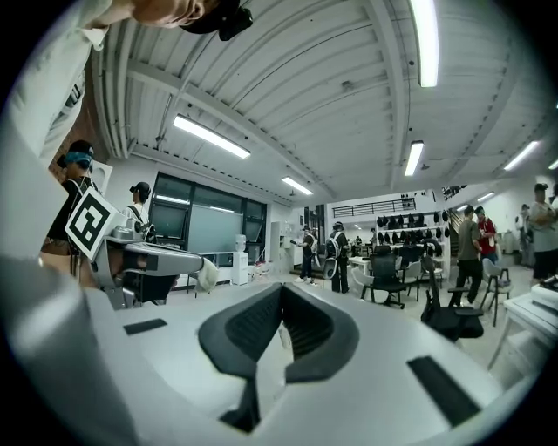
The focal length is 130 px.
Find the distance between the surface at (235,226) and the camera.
394.0 cm
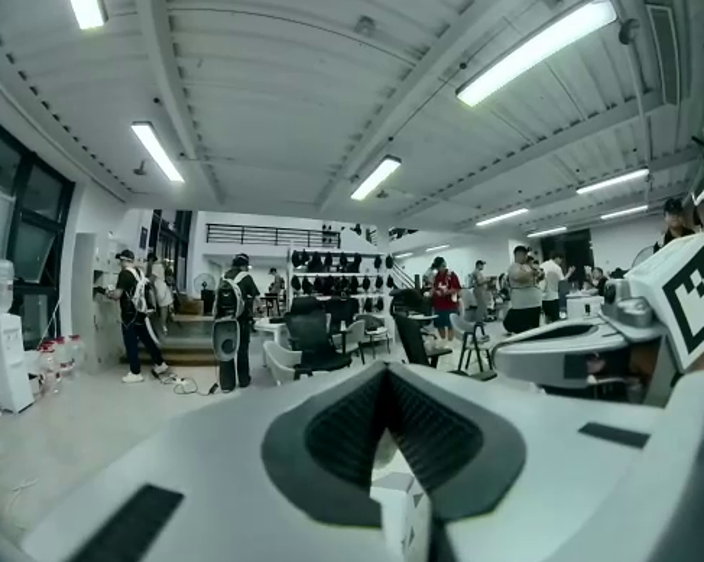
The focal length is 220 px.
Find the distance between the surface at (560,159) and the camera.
197.2 cm
